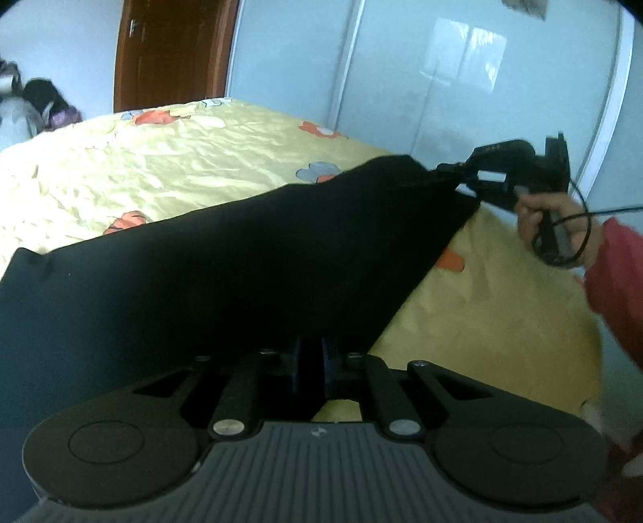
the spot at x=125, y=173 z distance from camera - 263 millimetres.
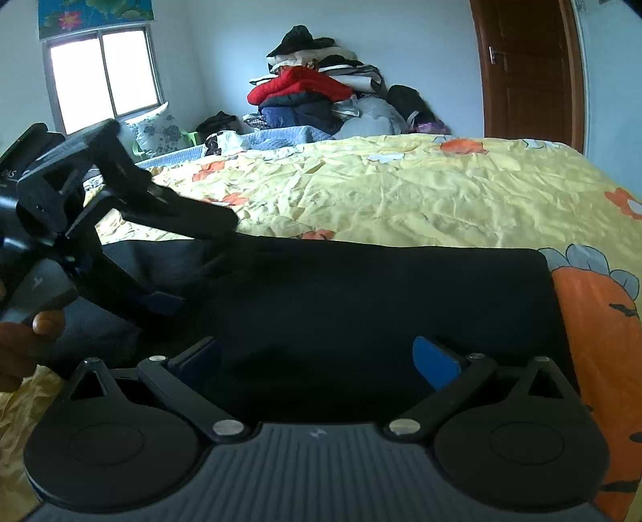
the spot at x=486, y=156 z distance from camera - 376 millimetres.
